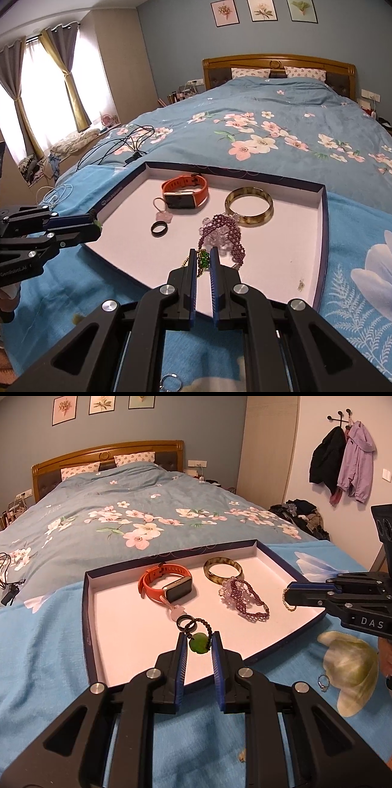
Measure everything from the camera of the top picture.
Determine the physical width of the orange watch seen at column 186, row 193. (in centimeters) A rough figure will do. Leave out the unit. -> 6
